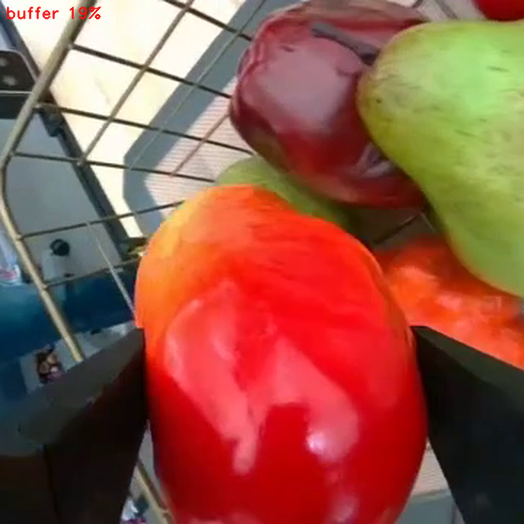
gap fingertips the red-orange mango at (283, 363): 37 millimeters
